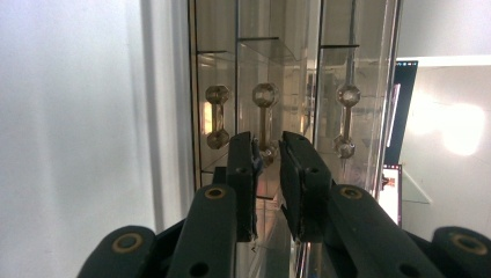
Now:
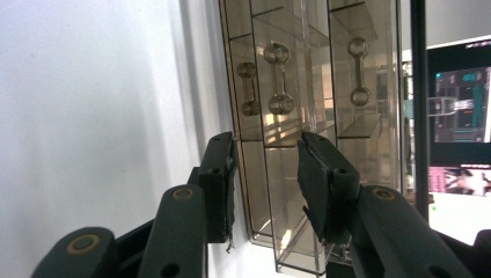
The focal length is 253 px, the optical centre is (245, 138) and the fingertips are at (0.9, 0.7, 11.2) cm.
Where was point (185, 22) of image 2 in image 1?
[147, 29]
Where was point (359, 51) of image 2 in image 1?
[350, 100]
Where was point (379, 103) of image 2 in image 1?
[360, 155]
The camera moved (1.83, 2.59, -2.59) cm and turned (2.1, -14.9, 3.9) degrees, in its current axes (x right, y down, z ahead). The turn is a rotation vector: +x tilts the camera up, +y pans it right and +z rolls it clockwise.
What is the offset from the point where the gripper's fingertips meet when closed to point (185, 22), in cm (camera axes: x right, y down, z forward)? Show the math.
In image 1: (147, 29)
Lens distortion: small
Without the rotation = (147, 29) rotated by (-2.1, 14.9, -3.9) degrees = (212, 51)
Parallax in y = 51 - 22 = 29 px
Pixels from centre = 51 - 138 = -87 px
Depth = (focal length * move down - pixels from centre * move ahead) / parallax = (253 * 2.59 - (-87) * (-2.59)) / 29 = (655.27 - 225.33) / 29 = 429.94 / 29 = 14.8 cm
Right of the camera = (x - centre x) * depth / focal length = (185 - 245) * 14.8 / 253 = -3.5 cm
Down from the camera = (y - centre y) * depth / focal length = (22 - 138) * 14.8 / 253 = -6.8 cm
From the fingertips = (right, down, depth) - fingertips = (-3.5, -6.8, 14.8) - (0.9, 0.7, 11.2) = (-4.4, -7.5, 3.6) cm
Would closing now pinch that exact spot? no
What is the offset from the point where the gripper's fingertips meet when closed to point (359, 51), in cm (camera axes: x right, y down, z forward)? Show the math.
In image 1: (350, 100)
Lens distortion: small
Without the rotation = (350, 100) rotated by (-2.1, 14.9, -3.9) degrees = (434, 94)
Parallax in x = 434 - 359 = 75 px
Pixels from centre = 434 - 245 = 189 px
Depth = (focal length * move right - pixels from centre * move ahead) / parallax = (253 * 1.83 - 189 * (-2.59)) / 75 = (462.99 - (-489.51)) / 75 = 952.5 / 75 = 12.7 cm
Right of the camera = (x - centre x) * depth / focal length = (359 - 245) * 12.7 / 253 = 5.7 cm
Down from the camera = (y - centre y) * depth / focal length = (51 - 138) * 12.7 / 253 = -4.4 cm
From the fingertips = (right, down, depth) - fingertips = (5.7, -4.4, 12.7) - (0.9, 0.7, 11.2) = (4.8, -5.1, 1.5) cm
Would closing now pinch that exact spot? no
